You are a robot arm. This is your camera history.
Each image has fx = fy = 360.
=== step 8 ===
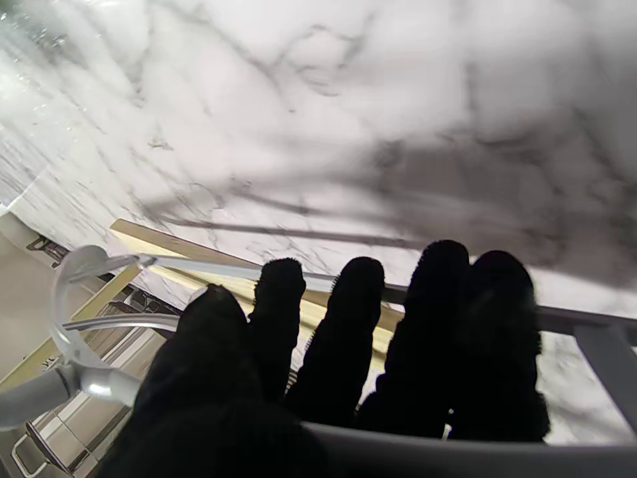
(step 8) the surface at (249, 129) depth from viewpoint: 166 mm
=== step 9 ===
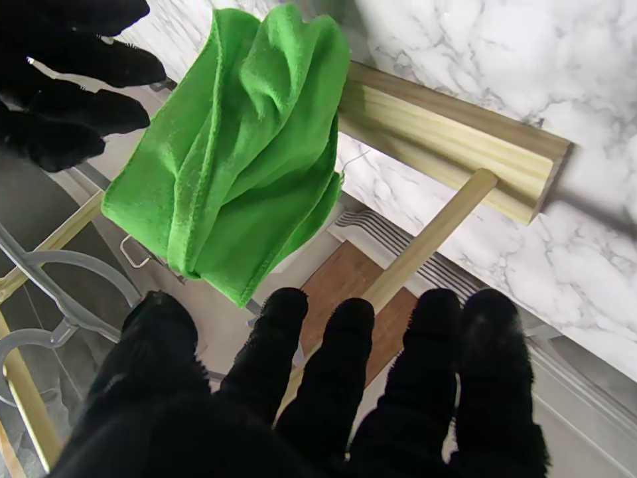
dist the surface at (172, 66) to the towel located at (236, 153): 572 mm
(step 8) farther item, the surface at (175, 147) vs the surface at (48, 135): The surface at (48, 135)
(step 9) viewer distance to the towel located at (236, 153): 235 mm
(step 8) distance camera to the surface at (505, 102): 104 mm
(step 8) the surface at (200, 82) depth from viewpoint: 159 mm
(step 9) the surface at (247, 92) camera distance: 239 mm
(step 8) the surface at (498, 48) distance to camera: 96 mm
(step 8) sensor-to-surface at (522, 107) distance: 103 mm
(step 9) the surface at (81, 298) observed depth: 614 mm
